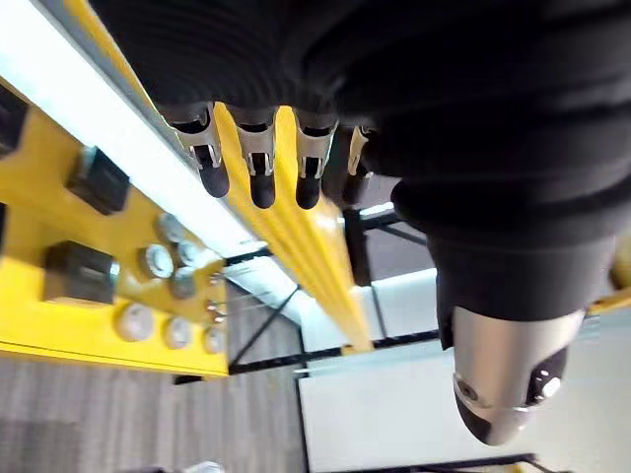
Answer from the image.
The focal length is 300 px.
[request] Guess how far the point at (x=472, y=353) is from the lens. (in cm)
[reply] About 8.6 centimeters.
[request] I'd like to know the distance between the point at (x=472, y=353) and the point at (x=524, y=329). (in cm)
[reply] About 2.1 centimeters.
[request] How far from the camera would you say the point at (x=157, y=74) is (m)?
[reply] About 0.061 meters.
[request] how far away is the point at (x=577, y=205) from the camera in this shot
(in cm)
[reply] About 4.7 centimeters.
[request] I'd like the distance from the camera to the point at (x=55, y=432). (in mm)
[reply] About 685 millimeters.
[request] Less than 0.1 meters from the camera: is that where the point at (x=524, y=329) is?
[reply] Yes.
